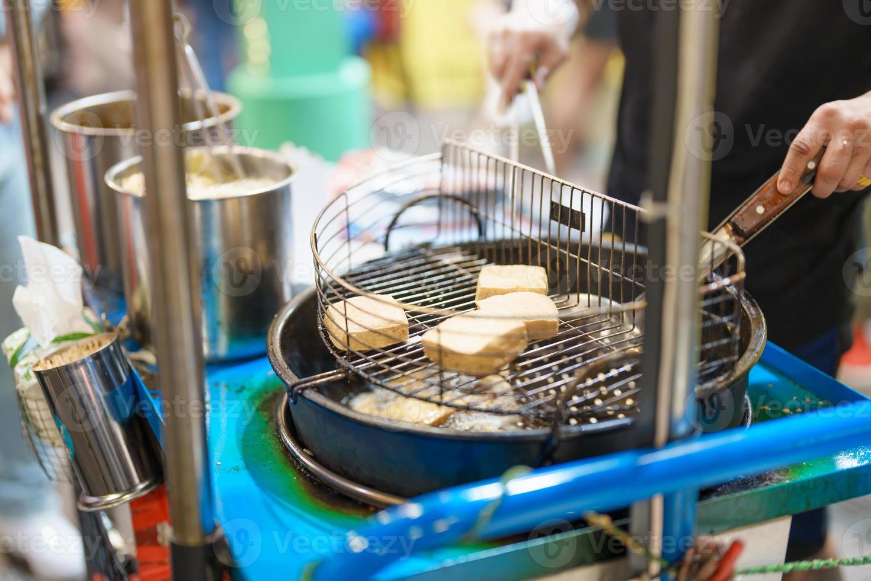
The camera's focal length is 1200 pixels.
The stainless steel container at (222,252) has a width of 0.19 m.
Width-wise, the white tissue at (50,293) comes in at 0.06 m.
The actual length of the fried tofu piece at (400,408) is close to 0.08 m.
Between the black frying pan at (452,449) and the metal strainer basket at (506,226), the lens is nearest to the black frying pan.
The actual length of the metal strainer basket at (506,226) is close to 0.39 m.
